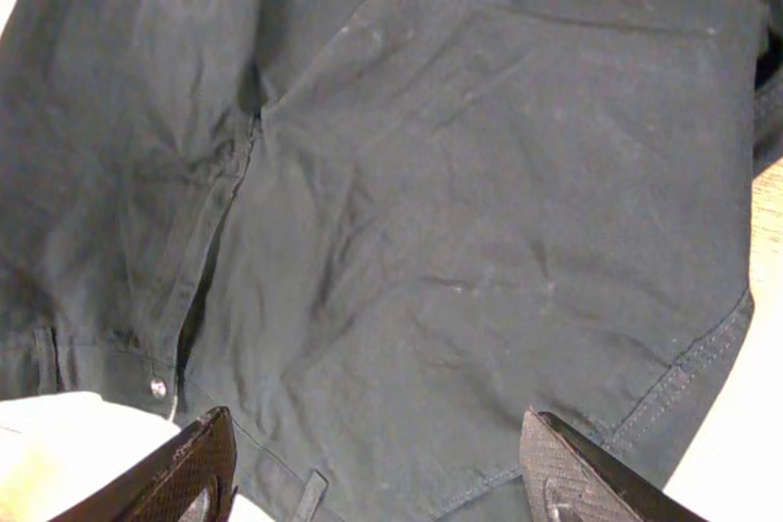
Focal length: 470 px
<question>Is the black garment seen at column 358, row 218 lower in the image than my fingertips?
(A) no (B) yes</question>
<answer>(A) no</answer>
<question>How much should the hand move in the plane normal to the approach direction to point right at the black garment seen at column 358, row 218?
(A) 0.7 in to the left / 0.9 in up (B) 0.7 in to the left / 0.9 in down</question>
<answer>(B) 0.7 in to the left / 0.9 in down</answer>
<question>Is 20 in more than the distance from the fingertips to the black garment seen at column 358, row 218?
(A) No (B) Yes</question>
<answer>(B) Yes</answer>
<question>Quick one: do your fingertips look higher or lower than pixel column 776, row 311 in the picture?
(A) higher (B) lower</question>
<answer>(B) lower</answer>
